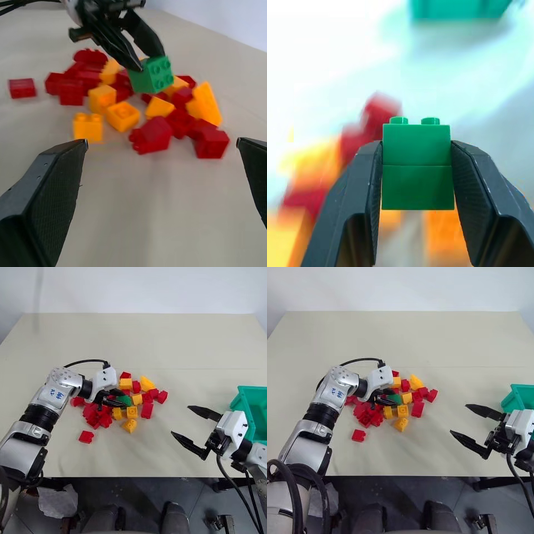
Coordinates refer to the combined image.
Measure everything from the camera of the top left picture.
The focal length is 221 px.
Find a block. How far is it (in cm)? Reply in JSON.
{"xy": [153, 74], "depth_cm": 23.8}
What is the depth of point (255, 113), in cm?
35.8
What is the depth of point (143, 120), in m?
0.294
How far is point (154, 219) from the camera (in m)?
0.188
